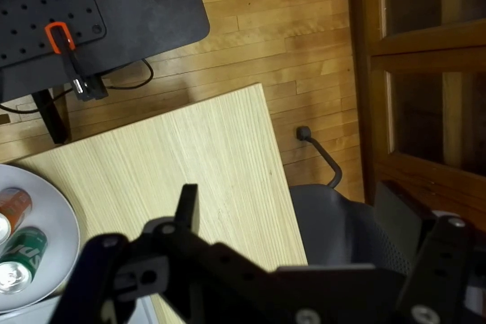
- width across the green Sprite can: 57 millimetres
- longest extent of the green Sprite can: 108 millimetres
